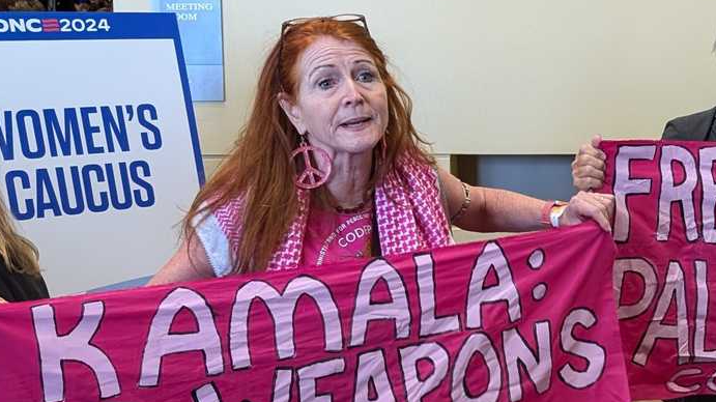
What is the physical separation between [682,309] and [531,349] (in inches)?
25.4

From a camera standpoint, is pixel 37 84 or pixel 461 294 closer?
pixel 461 294

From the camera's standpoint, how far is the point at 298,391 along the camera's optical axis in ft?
5.36

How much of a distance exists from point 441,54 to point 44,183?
1.23 m

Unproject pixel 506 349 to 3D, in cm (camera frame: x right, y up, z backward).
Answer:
(28, -28, -172)

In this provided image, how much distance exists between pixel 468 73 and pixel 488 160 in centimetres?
32

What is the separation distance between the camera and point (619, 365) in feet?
5.90

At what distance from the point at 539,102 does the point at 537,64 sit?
119 millimetres

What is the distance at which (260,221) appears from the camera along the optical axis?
172 cm

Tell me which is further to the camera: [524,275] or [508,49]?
[508,49]

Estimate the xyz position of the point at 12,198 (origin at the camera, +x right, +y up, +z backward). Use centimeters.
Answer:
(-88, 1, -243)

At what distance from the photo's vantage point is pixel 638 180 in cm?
215

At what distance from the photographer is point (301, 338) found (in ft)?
5.36

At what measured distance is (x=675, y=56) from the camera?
2.87m

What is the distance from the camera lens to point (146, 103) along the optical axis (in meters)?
2.63

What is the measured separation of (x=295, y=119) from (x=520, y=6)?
51.9 inches

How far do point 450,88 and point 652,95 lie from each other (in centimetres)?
65

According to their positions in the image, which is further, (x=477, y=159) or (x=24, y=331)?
(x=477, y=159)

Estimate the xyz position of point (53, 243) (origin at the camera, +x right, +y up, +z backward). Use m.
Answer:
(-0.80, -0.11, -2.50)

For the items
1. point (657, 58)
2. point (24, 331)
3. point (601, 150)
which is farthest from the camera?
point (657, 58)

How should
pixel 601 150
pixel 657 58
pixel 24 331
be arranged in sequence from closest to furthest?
pixel 24 331 < pixel 601 150 < pixel 657 58

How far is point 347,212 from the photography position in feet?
5.91

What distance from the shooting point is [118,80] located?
2597 mm
